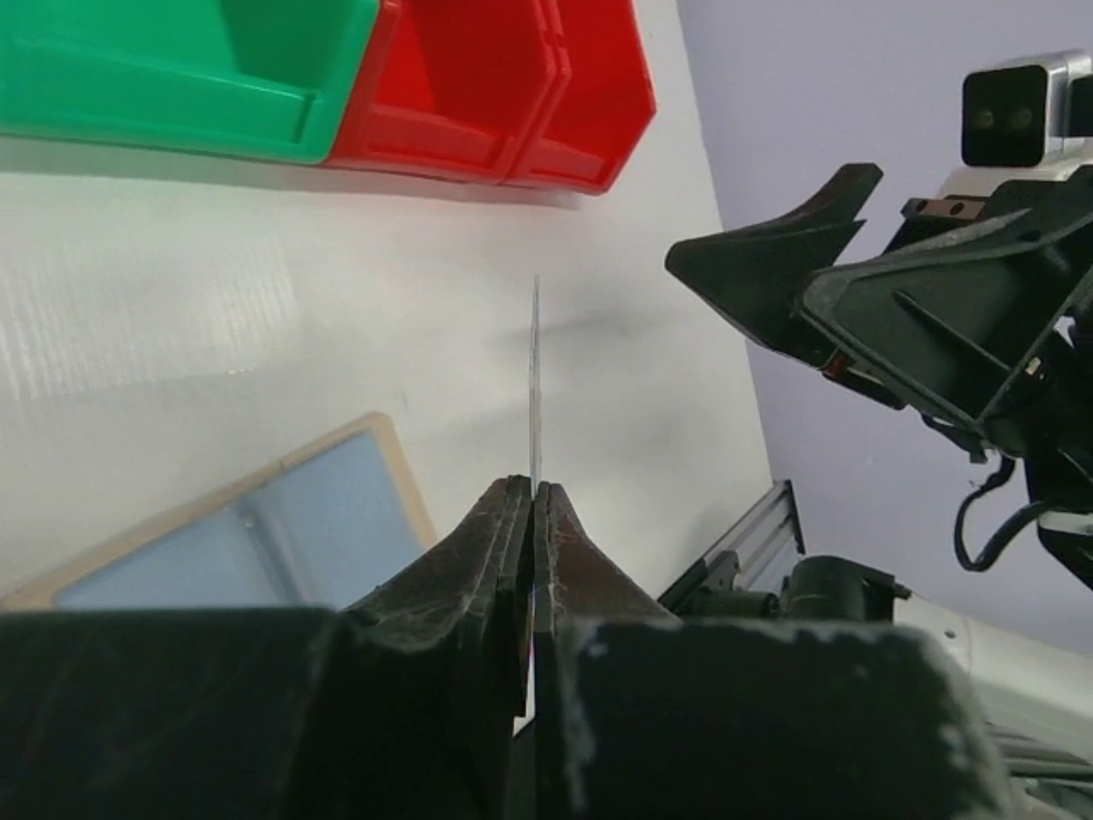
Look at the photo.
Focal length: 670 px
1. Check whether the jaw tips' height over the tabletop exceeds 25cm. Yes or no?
no
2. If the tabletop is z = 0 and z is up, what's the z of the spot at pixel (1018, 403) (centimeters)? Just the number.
24.6
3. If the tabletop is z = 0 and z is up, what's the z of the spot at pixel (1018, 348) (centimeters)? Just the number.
24.9
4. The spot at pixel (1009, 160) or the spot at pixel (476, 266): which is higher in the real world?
spot at pixel (1009, 160)
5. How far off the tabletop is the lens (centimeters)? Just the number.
24.7
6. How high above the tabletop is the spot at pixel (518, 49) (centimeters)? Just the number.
6.3
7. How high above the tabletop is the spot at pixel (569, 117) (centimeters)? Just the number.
1.9
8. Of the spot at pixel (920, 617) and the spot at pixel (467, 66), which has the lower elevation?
spot at pixel (467, 66)
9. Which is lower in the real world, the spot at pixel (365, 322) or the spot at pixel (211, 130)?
spot at pixel (365, 322)
